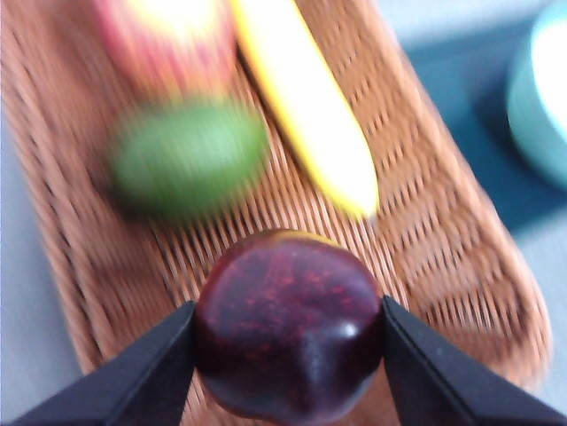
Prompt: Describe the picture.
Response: A gripper holds a shiny dark maroon fruit over a brown woven basket containing a green fruit, a long yellow item and a red-and-yellow fruit, with a teal object beside it.

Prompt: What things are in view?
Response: In view are a dark maroon fruit, a green fruit, a long yellow item, a red-and-yellow fruit, a woven basket, black gripper fingers, a dark teal object and a pale teal round object.

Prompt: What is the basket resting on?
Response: It is resting on a plain grayish surface.

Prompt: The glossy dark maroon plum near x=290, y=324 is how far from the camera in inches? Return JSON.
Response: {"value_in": 3.9}

